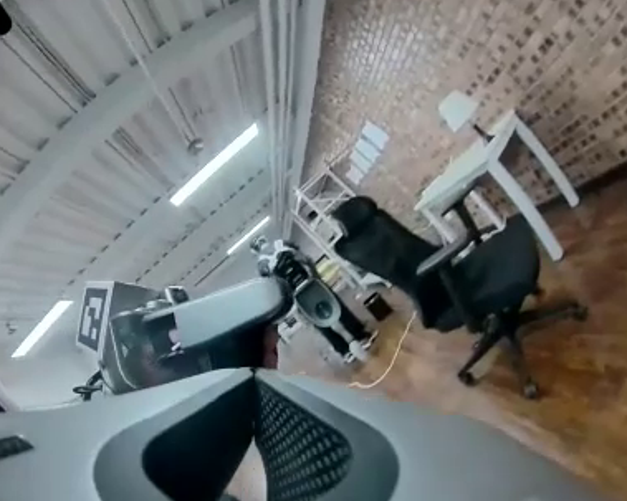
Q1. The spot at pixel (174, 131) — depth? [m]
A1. 2.15 m

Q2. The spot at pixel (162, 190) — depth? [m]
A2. 2.72 m

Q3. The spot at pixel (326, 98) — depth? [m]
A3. 2.52 m

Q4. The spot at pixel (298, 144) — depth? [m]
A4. 3.70 m

